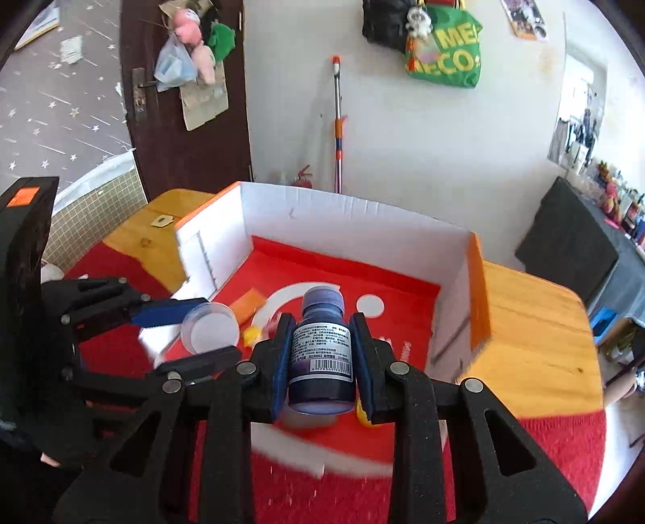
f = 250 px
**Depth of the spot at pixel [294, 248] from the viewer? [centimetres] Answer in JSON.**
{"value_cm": 31.1}

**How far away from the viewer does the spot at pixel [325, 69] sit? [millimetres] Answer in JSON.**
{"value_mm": 999}

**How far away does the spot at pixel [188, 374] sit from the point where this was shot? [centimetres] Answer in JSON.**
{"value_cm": 9.6}

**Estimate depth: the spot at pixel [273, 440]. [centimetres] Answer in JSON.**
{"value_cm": 14.2}

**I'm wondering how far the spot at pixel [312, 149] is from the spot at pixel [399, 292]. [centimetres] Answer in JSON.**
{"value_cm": 127.1}

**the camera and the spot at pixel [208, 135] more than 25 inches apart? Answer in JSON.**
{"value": true}

